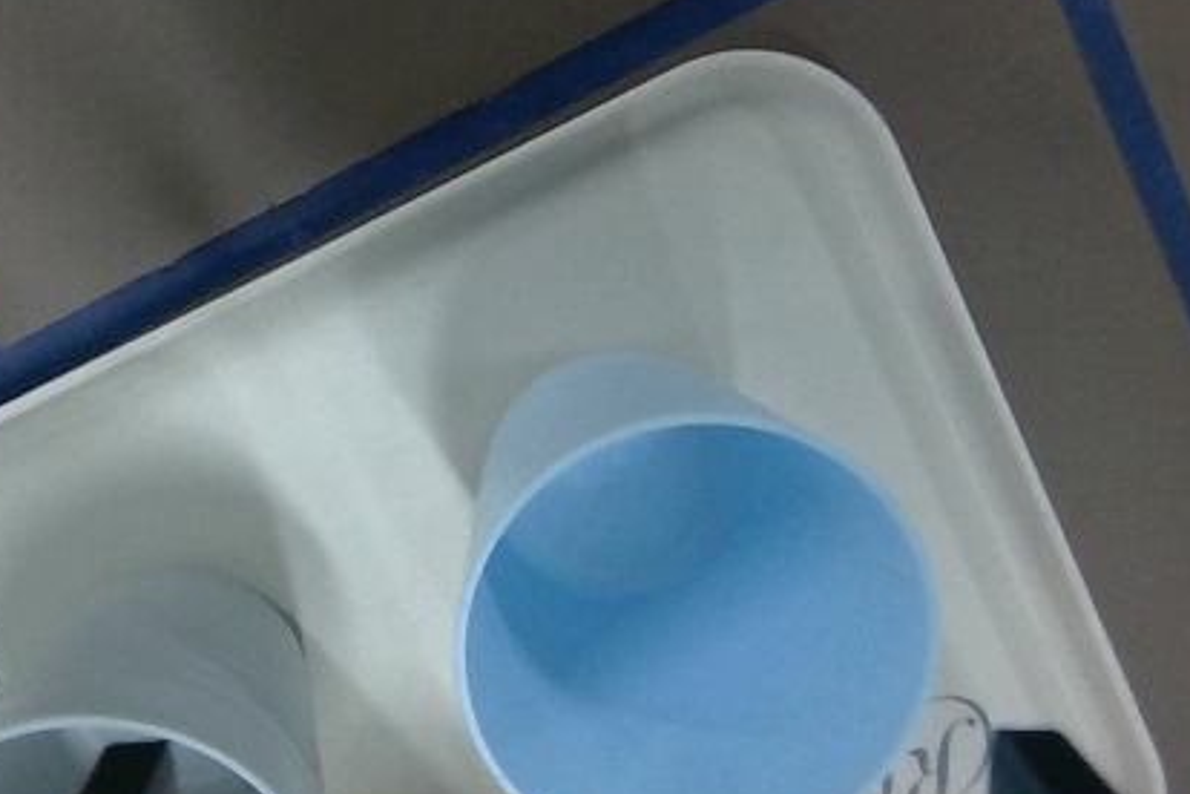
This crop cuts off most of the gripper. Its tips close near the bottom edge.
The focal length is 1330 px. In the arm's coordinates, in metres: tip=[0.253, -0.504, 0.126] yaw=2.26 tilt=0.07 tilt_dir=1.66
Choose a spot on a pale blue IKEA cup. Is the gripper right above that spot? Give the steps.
Pale blue IKEA cup: at (697, 640)
Where the gripper would land: (495, 459)
Gap right in the image ≈ 0.038 m
Gap up in the image ≈ -0.030 m
Image right, in the arm's axes = (cos(yaw), sin(yaw)) = (cos(2.26), sin(2.26)) = (-0.636, 0.772)
Image up, in the arm's axes = (-sin(yaw), cos(yaw)) = (-0.772, -0.636)
Move = gap right · image right + gap up · image up = 0.038 · (-0.636, 0.772) + (-0.030) · (-0.772, -0.636) = (-0.001, 0.048) m
Target = tip + move = (0.253, -0.504) + (-0.001, 0.048) = (0.252, -0.456) m
Distance to move = √((-0.001)² + 0.048²) = 0.048 m
Lined up (within 0.02 m)? 0.048 ≥ 0.02, so no
